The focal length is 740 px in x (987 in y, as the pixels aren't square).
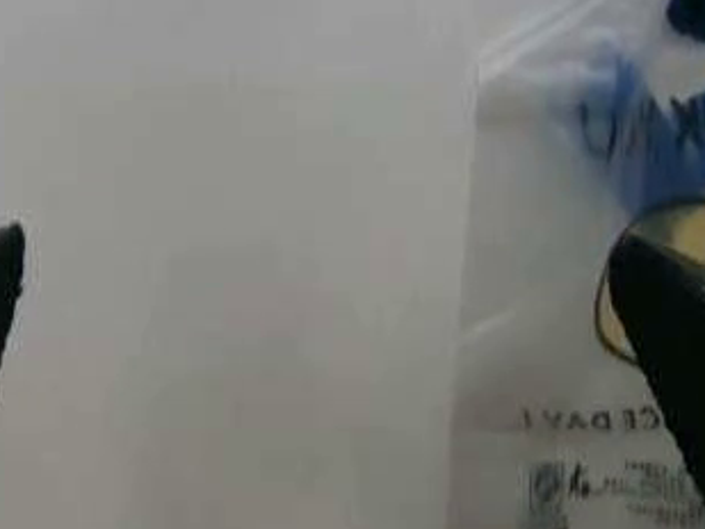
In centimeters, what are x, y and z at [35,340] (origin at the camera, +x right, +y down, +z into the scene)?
(-19.3, 3.5, 43.0)

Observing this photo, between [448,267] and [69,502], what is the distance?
0.262 meters

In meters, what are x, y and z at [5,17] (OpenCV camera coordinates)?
(-0.194, -0.104, 0.392)

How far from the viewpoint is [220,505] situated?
1.547 feet

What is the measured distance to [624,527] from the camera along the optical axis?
0.525 metres

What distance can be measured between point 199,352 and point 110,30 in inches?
6.01

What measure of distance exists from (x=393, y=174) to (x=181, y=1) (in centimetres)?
14.5

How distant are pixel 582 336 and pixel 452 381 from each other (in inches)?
3.34

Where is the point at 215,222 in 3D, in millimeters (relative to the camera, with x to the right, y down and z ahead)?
(-82, -19, 436)

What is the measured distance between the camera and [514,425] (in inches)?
19.52

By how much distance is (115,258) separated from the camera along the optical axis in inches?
16.89

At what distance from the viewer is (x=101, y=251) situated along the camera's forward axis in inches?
16.82

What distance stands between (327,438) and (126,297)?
143mm

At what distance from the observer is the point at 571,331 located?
49.0 cm

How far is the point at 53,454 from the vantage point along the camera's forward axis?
446mm

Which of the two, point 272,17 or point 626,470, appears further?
point 626,470

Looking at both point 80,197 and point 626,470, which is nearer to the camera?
point 80,197

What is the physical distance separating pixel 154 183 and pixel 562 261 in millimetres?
252

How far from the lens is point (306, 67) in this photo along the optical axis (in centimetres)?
42.8

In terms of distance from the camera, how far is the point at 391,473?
48.7 centimetres
